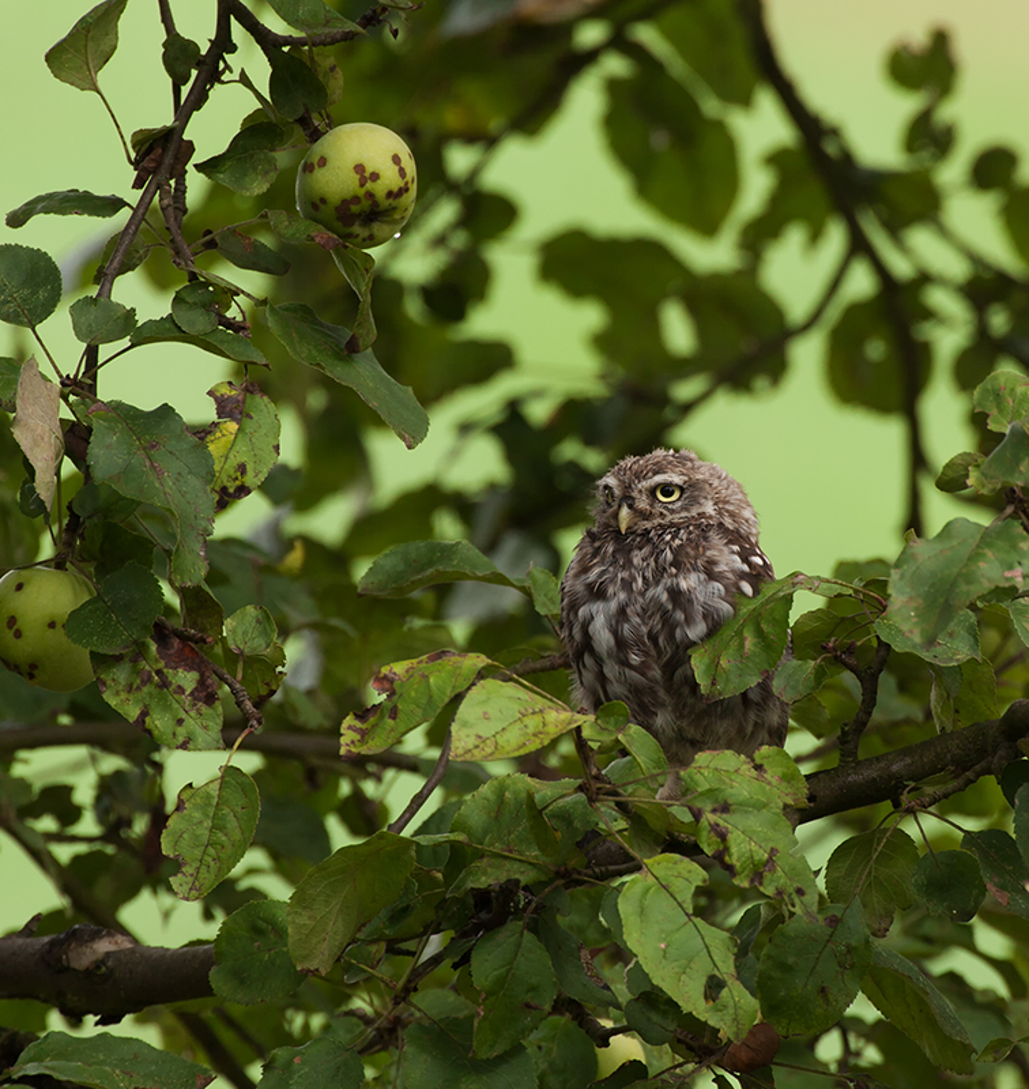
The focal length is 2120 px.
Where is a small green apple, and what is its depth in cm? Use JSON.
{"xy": [358, 184], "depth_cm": 107.6}
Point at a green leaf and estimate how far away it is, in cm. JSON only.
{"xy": [685, 945], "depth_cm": 96.4}
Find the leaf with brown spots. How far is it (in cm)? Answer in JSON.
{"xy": [752, 821], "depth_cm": 100.0}
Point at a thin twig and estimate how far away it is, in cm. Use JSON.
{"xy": [425, 788], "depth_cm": 122.8}
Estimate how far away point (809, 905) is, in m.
1.021
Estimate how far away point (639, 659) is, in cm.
161.5
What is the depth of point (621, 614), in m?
1.644
